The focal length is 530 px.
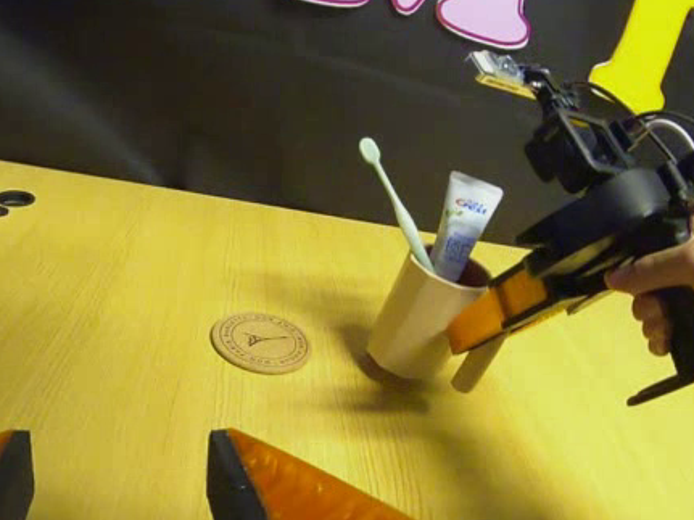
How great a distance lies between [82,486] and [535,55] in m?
0.767

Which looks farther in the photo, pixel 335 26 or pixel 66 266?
pixel 335 26

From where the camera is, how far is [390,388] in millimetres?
470

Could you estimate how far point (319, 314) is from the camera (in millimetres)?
552

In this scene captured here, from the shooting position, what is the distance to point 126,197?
676mm

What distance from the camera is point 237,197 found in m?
0.759

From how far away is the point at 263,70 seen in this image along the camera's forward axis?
2.061 feet

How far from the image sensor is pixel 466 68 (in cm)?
67.2

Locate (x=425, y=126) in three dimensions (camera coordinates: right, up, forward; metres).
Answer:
(0.124, 0.208, 0.724)

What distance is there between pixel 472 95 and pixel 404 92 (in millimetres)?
104

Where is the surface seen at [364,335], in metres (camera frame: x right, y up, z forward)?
(0.022, -0.088, 0.541)

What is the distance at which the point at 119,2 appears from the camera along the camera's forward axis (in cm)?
52.1

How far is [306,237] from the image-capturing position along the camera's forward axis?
72.4cm

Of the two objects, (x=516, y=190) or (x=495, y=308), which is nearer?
(x=495, y=308)

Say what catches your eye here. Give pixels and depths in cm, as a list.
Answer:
- cup (419, 324): 43.0 cm
- round cork coaster (260, 342): 46.7 cm

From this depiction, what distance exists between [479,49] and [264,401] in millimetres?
576

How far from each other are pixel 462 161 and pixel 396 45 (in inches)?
8.74
